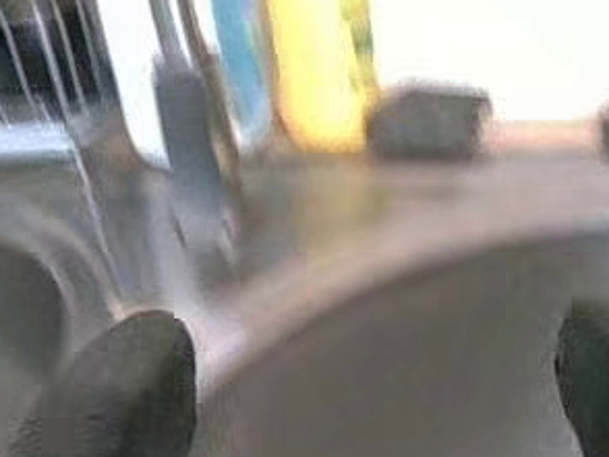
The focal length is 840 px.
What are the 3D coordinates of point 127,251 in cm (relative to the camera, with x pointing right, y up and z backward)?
(-7.6, -1.0, -36.0)

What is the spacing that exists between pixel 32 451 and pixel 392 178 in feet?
1.07

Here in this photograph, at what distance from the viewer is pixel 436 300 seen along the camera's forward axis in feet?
1.04

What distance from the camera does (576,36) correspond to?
0.38m

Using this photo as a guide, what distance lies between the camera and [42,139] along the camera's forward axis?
0.41 meters

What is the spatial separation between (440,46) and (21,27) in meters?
0.19

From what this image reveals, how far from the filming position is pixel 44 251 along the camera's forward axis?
1.222 ft

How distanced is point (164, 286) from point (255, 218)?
55 mm

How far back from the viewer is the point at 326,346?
29.8 cm

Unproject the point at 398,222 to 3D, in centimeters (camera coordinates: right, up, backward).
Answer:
(3.8, 0.2, -34.4)

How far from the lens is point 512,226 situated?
12.82 inches

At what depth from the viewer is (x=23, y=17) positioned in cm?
39.3

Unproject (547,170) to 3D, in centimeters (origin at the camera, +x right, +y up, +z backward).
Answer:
(10.6, 2.5, -36.6)

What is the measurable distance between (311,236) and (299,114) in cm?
7.7

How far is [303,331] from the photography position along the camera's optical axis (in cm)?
29.3

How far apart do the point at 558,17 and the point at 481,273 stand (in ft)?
0.44

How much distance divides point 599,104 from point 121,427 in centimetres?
36.2

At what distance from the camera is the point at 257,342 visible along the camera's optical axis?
0.29 m
